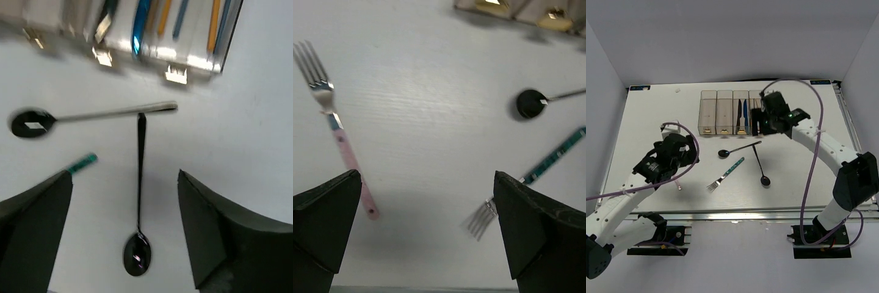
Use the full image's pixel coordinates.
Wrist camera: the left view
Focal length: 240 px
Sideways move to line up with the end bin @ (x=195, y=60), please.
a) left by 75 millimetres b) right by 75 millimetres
b

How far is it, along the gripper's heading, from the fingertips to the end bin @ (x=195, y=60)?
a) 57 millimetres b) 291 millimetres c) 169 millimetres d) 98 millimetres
c

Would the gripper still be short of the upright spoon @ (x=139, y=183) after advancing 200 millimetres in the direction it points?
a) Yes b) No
b

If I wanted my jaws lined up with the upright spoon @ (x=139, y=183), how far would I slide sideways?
right by 12 millimetres

